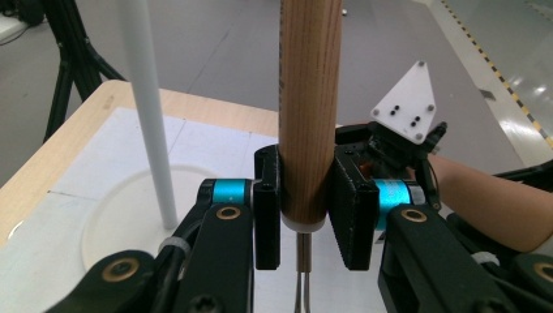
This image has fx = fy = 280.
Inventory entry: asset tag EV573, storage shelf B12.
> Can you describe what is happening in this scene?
A black two-fingered gripper is holding an upright wooden rod with metal at its lower end. Below it is a table covered with white sheets, where a white pole stands on a round base. A person's arm reaches in from the right, and a grey floor stretches out behind.
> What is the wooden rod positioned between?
The wooden rod is between the two black jaws of the gripper.
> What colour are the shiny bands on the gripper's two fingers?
Bright blue
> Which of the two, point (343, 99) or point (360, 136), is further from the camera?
point (343, 99)
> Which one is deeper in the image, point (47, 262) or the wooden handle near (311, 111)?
point (47, 262)
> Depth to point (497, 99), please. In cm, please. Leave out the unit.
213.3
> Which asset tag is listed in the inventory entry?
The asset tag listed is EV573.
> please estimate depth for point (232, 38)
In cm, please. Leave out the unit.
199.3
